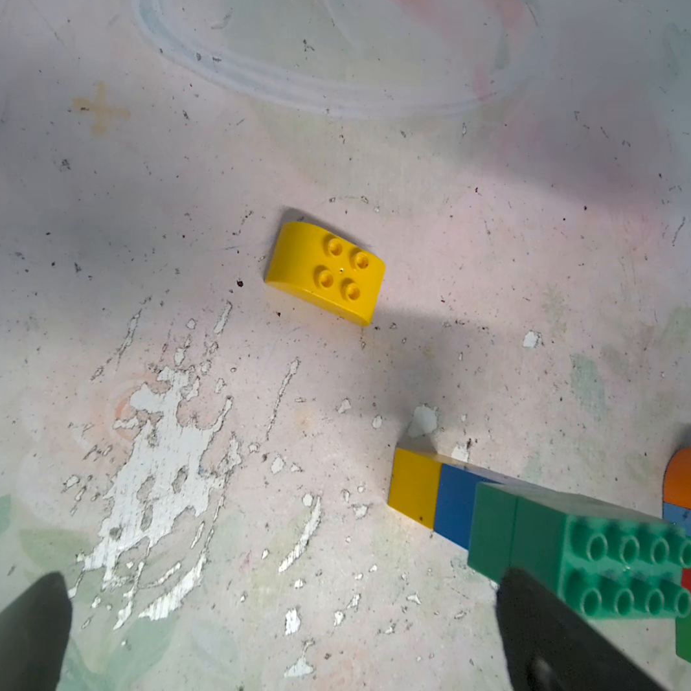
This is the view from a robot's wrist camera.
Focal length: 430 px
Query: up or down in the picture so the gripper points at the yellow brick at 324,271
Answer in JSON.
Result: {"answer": "up"}
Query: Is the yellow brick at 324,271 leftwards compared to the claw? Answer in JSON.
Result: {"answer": false}
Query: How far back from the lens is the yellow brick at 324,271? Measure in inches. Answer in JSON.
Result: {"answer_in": 8.4}
